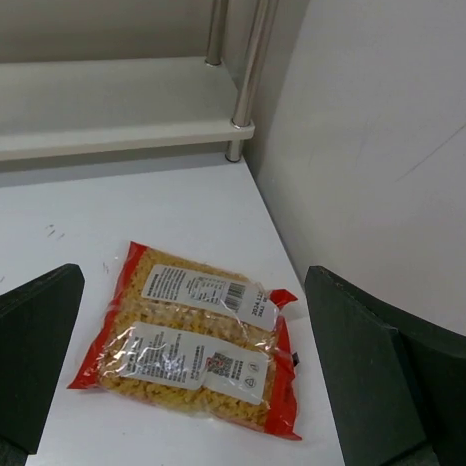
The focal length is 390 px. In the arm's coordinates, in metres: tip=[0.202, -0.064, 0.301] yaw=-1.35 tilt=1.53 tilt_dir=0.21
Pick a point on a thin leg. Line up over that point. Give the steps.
Thin leg: pixel (247, 76)
Going straight down, the gripper lands at: (174, 426)
Gap right in the picture: about 0.068 m
Gap up in the picture: about 0.378 m
Picture right, in the arm's axes = (cos(yaw), sin(yaw)) = (cos(-1.35), sin(-1.35)) = (0.219, -0.976)
Picture up, in the arm's axes = (-sin(yaw), cos(yaw)) = (0.976, 0.219)
Move = gap right * picture right + gap up * picture up = 0.068 * (0.219, -0.976) + 0.378 * (0.976, 0.219) = (0.384, 0.016) m
Target = tip + move = (0.202, -0.064) + (0.384, 0.016) = (0.586, -0.048) m
Distance to move = sqrt(0.384^2 + 0.016^2) = 0.384 m
Lined up before moving (within 0.02 m)? 0.384 >= 0.02, so no
